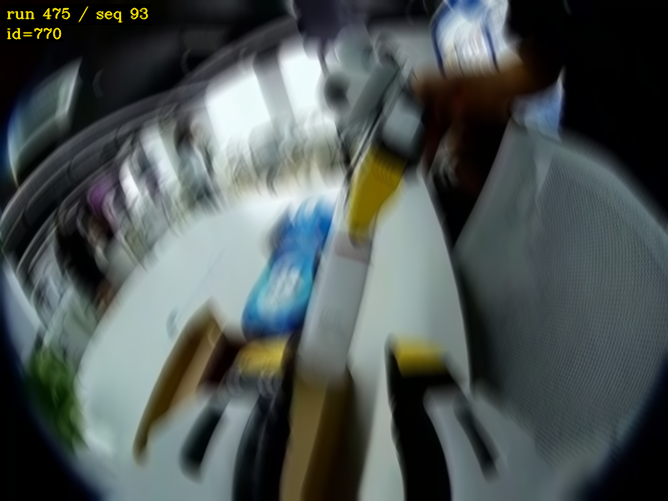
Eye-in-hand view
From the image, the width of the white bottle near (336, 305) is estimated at 1.1 inches.
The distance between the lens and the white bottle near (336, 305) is 4.7 inches.
